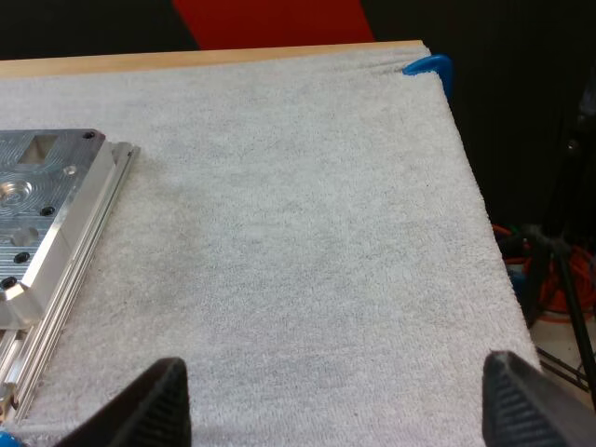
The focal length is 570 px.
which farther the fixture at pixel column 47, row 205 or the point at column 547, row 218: The point at column 547, row 218.
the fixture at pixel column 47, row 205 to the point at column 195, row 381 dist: 0.172 m.
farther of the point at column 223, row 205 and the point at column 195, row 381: The point at column 223, row 205.
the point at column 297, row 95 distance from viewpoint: 0.624 m.
